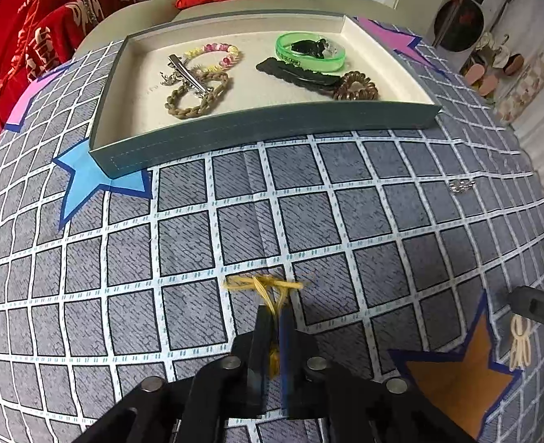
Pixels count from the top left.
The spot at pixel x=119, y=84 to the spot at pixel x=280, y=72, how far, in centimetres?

About 16cm.

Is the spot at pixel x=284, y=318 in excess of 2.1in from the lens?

Yes.

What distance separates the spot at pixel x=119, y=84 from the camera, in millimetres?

Roughly 190mm.

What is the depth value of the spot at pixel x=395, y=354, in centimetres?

13cm, roughly.

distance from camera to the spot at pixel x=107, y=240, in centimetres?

Approximately 14cm.

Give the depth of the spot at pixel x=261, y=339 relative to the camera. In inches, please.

Close to 4in.

